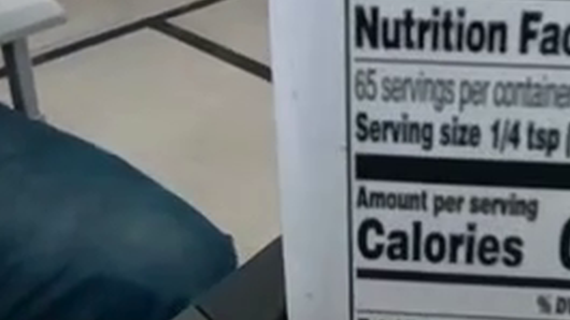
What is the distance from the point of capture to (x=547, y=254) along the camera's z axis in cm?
6.4

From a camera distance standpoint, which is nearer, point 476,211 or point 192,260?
point 476,211

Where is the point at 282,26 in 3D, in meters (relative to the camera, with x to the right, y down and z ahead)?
(0.000, -0.012, 0.063)

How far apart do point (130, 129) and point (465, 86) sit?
1925 millimetres

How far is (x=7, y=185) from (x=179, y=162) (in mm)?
1055

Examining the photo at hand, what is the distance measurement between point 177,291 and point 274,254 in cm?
65.5

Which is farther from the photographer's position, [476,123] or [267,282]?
[267,282]

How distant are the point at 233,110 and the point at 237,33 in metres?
0.507

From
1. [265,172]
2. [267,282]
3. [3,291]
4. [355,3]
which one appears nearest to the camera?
[355,3]

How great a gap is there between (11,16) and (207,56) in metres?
1.502

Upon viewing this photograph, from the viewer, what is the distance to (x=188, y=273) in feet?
2.400

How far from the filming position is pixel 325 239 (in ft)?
0.225

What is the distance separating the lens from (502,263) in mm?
66

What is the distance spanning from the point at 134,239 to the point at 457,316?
68.5cm

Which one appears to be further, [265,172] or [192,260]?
[265,172]

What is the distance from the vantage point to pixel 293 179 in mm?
68

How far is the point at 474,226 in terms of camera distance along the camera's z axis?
65 millimetres

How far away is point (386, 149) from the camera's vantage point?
64 millimetres

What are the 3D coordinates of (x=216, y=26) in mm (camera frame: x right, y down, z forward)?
(-227, -461, 2468)

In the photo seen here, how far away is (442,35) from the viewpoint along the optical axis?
2.34 inches

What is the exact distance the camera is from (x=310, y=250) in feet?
0.229

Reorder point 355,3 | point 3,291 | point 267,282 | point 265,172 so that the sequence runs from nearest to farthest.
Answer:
point 355,3, point 267,282, point 3,291, point 265,172

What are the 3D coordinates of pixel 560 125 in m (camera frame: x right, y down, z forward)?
(0.025, -0.003, 0.060)
